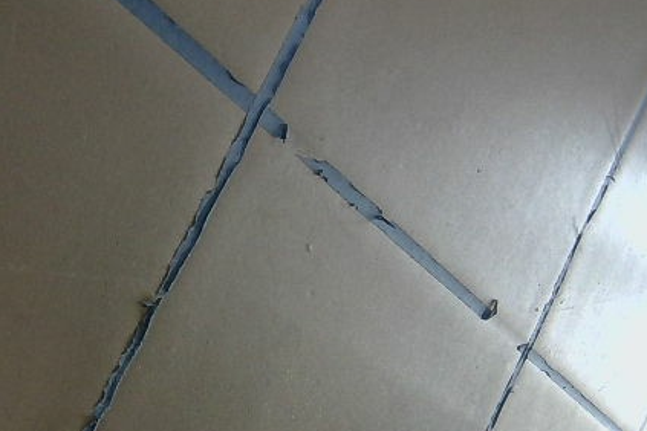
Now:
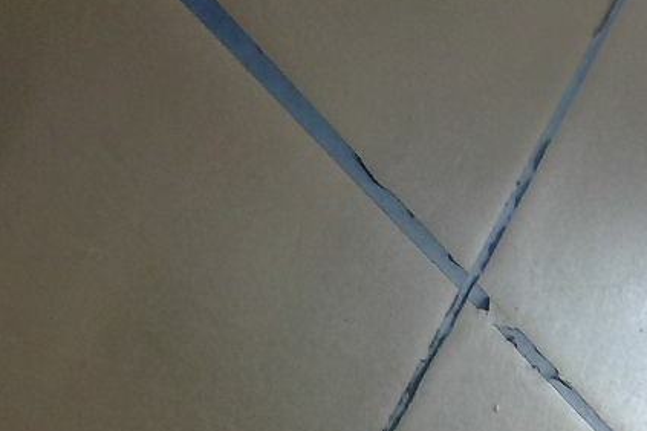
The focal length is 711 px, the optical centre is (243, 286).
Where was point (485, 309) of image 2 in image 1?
[282, 137]
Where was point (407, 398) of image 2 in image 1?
[194, 232]
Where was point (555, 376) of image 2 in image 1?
[379, 216]
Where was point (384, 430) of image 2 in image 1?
[169, 267]
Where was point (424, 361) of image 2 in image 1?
[211, 192]
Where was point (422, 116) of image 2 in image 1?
out of view
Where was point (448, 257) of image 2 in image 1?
[228, 75]
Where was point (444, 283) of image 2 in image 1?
[226, 105]
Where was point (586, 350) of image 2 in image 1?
[414, 190]
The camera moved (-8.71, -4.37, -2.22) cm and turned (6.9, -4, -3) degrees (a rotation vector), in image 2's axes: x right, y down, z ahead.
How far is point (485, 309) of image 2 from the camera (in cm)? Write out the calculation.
In image 1: (282, 137)
Lens distortion: small
Corrected for the turn = (282, 137) rotated by (-6.9, 4, 3) degrees = (336, 227)
Shift in x = 336 − 485 = -149 px
Pixels from centre = 336 − 243 = 93 px
Depth = (focal length × move right − pixels from centre × move ahead) ÷ shift = (711 × (-8.71) − 93 × (-2.22)) ÷ (-149) = (-6192.81 − (-206.46)) ÷ (-149) = -5986.35 ÷ (-149) = 40.2 cm
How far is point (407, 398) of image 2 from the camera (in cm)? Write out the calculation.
In image 1: (194, 232)
Lens distortion: small
Corrected for the turn = (194, 232) rotated by (-6.9, 4, 3) degrees = (244, 317)
Shift in x = 244 − 407 = -163 px
Pixels from centre = 244 − 243 = 1 px
Depth = (focal length × move right − pixels from centre × move ahead) ÷ shift = (711 × (-8.71) − 1 × (-2.22)) ÷ (-163) = (-6192.81 − (-2.22)) ÷ (-163) = -6190.59 ÷ (-163) = 38.0 cm
